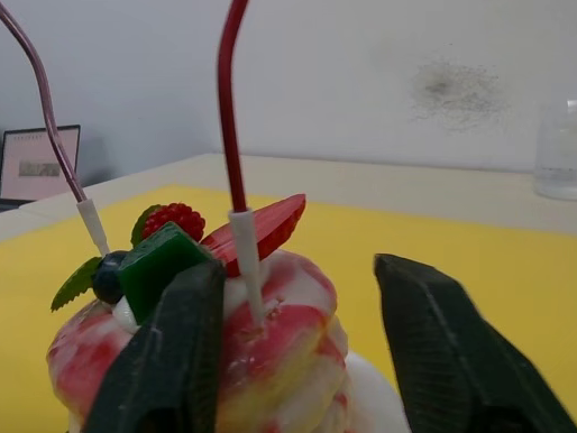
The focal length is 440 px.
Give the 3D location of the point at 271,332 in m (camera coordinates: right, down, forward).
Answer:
(-0.004, 0.027, 0.099)

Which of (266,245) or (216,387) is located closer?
(216,387)

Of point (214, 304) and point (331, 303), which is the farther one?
point (331, 303)

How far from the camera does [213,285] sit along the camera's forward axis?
0.088 m

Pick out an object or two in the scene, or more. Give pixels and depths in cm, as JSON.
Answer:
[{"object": "strawberry", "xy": [269, 222], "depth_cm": 11.2}]

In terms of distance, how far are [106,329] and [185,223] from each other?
3.4 centimetres

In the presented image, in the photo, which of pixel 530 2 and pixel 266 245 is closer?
pixel 266 245

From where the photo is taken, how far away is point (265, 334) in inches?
3.88

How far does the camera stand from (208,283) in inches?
3.33

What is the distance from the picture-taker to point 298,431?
0.100 meters

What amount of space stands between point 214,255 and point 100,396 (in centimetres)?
5.3

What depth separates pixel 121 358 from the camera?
0.064 meters

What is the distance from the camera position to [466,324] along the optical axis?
0.228ft

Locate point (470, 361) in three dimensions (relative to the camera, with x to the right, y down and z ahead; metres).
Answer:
(0.026, 0.021, 0.063)

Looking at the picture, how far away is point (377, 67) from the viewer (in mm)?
708

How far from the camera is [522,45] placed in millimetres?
583
